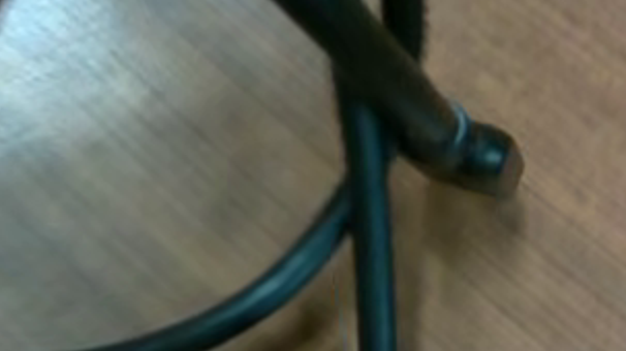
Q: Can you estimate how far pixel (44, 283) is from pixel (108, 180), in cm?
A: 2.2 centimetres
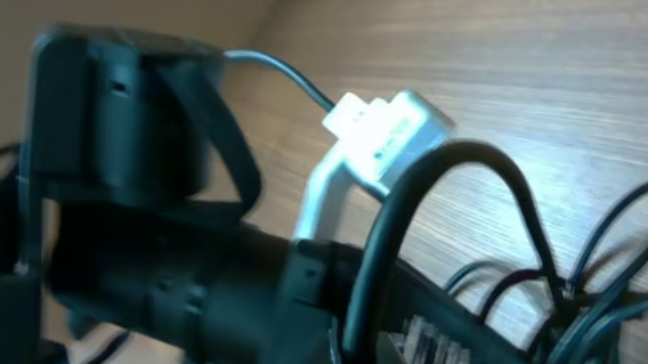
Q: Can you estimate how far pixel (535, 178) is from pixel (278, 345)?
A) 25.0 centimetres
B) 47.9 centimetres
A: A
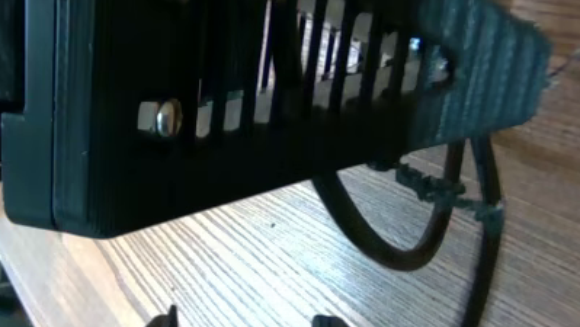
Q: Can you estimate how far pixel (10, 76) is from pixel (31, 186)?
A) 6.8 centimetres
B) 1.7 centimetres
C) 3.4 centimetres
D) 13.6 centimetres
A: B
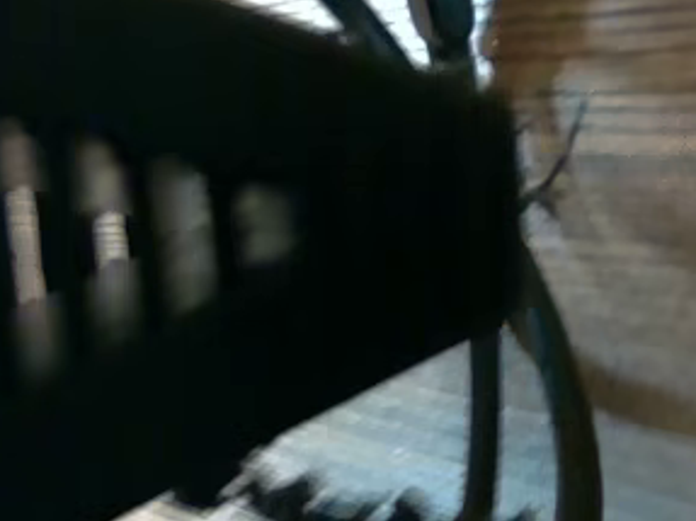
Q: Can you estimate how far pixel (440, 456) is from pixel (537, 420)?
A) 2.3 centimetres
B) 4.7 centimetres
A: A
